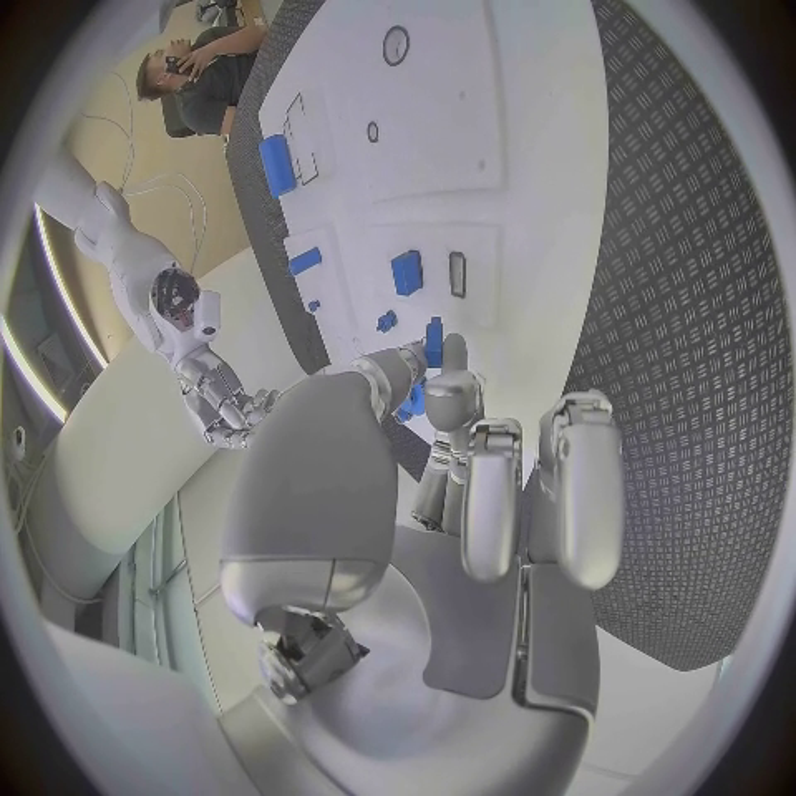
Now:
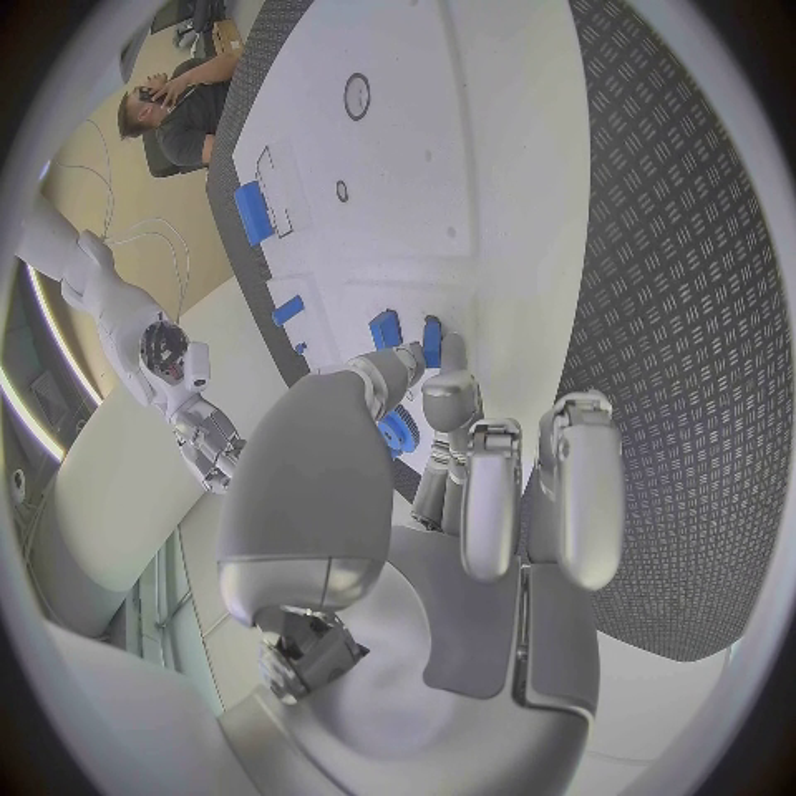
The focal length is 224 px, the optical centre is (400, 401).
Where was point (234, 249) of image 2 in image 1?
[252, 210]
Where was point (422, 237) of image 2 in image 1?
[451, 172]
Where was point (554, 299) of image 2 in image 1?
[580, 235]
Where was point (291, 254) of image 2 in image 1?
[312, 204]
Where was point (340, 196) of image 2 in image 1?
[371, 137]
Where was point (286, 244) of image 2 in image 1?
[308, 193]
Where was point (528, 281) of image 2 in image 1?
[555, 216]
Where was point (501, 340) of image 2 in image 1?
[526, 278]
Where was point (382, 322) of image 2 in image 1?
[404, 261]
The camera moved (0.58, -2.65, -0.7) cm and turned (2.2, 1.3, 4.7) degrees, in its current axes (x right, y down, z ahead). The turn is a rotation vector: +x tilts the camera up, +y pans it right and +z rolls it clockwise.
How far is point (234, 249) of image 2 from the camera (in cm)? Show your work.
Match in image 1: (252, 210)
Lens distortion: too large to triangulate
Depth by eye ≈ 36.7 cm
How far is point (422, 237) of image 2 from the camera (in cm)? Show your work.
Match in image 1: (451, 172)
Lens distortion: too large to triangulate
Depth by eye ≈ 10.3 cm
